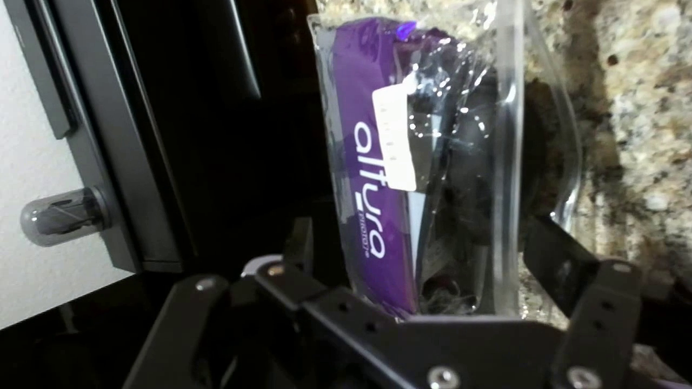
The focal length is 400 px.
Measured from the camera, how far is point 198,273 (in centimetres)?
99.2

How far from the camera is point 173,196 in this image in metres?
0.960

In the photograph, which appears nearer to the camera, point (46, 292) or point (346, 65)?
point (346, 65)

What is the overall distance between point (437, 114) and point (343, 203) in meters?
0.101

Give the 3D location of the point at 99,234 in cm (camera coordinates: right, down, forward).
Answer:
(-73.5, 11.6, 117.2)

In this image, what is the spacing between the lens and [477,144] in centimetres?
19.0

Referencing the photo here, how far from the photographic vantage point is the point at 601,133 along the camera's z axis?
0.193 metres

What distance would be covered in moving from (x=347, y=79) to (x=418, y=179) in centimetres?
7.2

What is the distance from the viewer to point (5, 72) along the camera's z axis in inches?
41.02

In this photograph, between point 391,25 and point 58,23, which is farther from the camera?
point 58,23

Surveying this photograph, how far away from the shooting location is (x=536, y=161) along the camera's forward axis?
8.41 inches

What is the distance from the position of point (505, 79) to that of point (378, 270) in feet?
0.429

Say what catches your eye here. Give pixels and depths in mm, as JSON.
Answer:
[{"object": "purple plastic bag", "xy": [427, 173], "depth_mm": 195}, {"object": "granite countertop", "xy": [643, 135], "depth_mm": 183}]

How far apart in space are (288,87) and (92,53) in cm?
44.7

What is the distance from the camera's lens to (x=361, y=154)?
228 mm

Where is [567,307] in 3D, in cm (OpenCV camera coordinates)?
(7.3, 3.7, 13.2)

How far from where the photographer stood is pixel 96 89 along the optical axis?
93.9 centimetres
